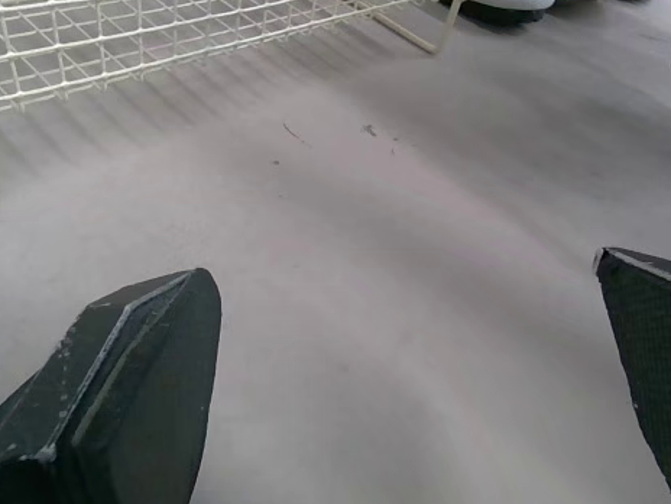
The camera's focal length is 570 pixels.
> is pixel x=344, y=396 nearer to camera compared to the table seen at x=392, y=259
Yes
